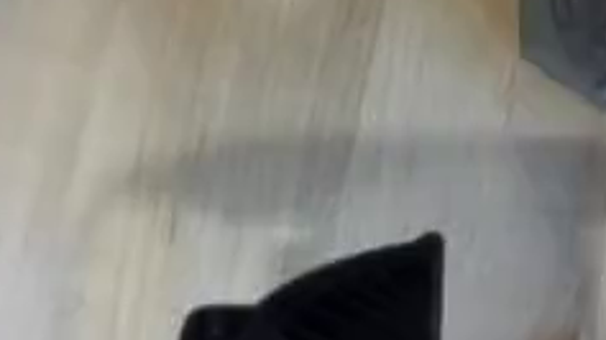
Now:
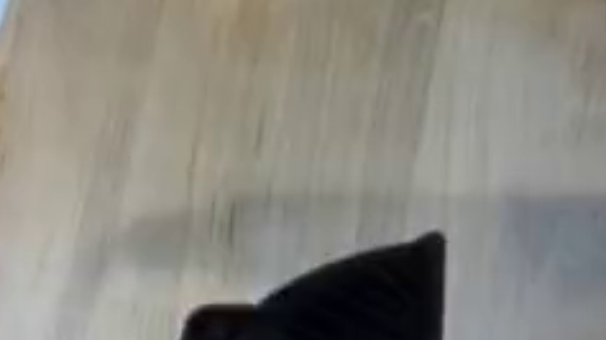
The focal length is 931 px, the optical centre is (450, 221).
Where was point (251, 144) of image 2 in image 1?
[195, 146]
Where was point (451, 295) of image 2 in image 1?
hidden
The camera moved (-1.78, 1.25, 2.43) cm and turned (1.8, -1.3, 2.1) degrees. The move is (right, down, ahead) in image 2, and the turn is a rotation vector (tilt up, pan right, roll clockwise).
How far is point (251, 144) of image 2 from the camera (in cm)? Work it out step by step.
Match in image 1: (195, 146)
Lens distortion: small
With the camera's turn undone = (195, 146) rotated by (-1.8, 1.3, -2.1) degrees = (216, 185)
Shift in y = 185 - 144 = 41 px
Pixels from centre = 185 - 221 = -36 px
Depth = (focal length * move down - pixels from centre * move ahead) / shift = (931 * 1.25 - (-36) * 2.43) / 41 = (1163.75 - (-87.48)) / 41 = 1251.23 / 41 = 30.5 cm
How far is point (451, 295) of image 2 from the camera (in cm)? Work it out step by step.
Match in image 1: hidden, so can't triangulate
Estimated depth: about 29.8 cm
